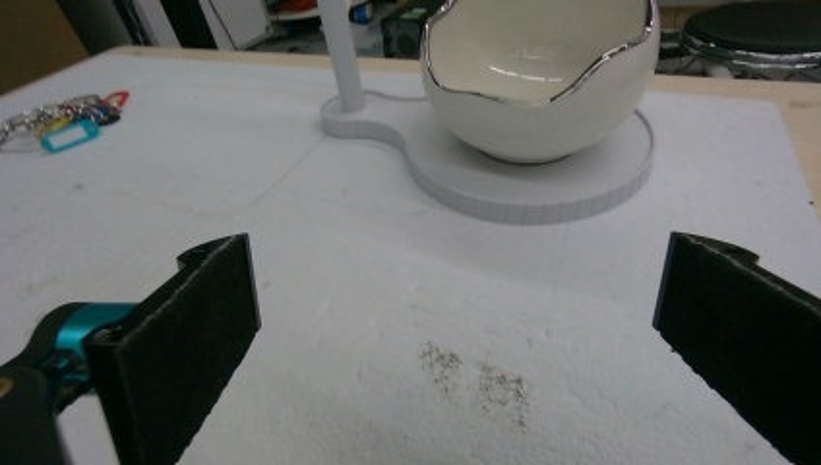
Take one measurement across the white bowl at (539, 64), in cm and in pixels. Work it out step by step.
Real size ≈ 11.9 cm
Edges: (425, 81), (647, 81)
Size in pixels = 647 − 425 = 222 px
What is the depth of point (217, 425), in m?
0.178
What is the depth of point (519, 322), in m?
0.199
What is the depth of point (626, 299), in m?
0.202
